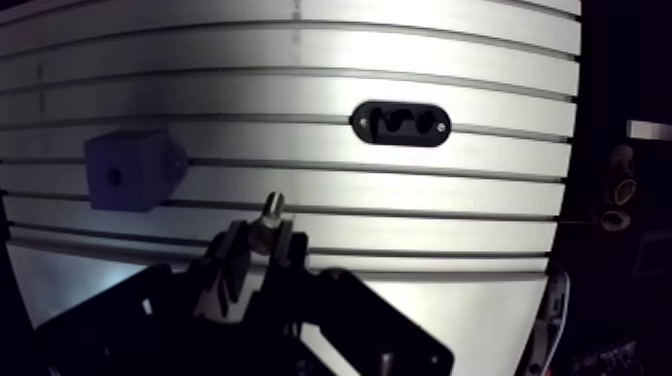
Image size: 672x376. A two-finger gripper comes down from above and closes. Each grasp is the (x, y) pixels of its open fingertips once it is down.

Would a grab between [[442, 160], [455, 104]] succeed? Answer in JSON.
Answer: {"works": false, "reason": "slips"}

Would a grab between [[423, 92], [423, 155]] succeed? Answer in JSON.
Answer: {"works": true}

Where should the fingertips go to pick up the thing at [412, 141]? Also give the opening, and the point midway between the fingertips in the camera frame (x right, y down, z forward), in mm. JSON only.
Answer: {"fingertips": [[404, 152], [415, 95]], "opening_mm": 62, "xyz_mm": [81, -78, 390]}

